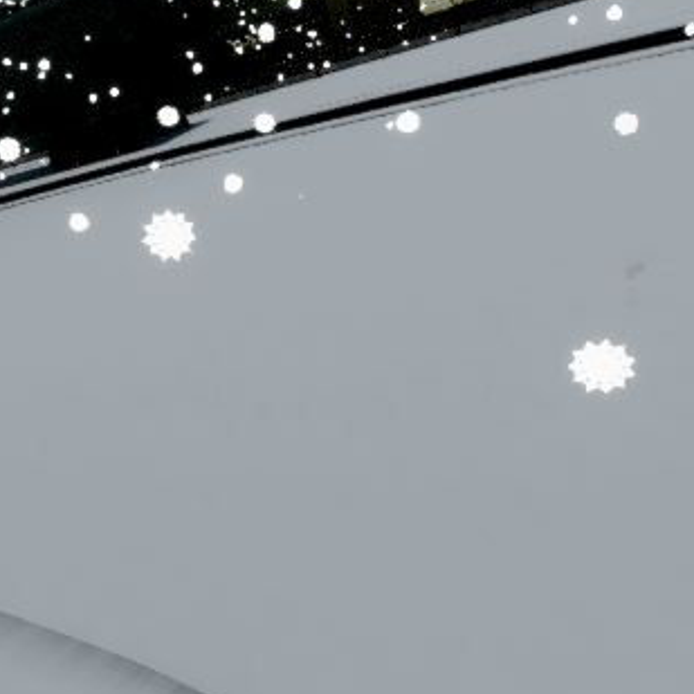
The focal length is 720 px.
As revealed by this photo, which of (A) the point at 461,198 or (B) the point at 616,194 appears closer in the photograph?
(B) the point at 616,194

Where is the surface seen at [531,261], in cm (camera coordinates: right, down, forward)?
(109, -55, 457)

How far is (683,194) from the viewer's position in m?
4.86

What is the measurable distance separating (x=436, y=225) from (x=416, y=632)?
12.5 feet

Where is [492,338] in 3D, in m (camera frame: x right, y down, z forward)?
(0.71, -0.07, 3.78)

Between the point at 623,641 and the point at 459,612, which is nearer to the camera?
the point at 623,641

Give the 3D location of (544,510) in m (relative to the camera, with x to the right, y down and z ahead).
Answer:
(0.65, 0.53, 2.65)

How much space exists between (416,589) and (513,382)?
1.24 metres

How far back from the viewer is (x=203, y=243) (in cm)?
718

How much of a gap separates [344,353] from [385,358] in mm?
269

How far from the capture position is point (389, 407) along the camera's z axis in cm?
345

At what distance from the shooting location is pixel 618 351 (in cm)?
217

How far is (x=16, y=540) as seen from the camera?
3247mm

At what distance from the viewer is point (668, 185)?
5.07 metres

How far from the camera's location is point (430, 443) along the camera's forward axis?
313 cm

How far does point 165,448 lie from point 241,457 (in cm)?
48

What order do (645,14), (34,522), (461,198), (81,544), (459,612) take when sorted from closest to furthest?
(459,612) < (81,544) < (34,522) < (461,198) < (645,14)

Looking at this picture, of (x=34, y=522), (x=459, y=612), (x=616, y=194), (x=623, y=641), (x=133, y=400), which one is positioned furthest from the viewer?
(x=616, y=194)

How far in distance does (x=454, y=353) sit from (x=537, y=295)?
2.24 feet

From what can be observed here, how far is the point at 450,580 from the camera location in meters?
2.46

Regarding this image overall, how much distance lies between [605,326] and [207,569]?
215 centimetres

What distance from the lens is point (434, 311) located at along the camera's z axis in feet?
14.0
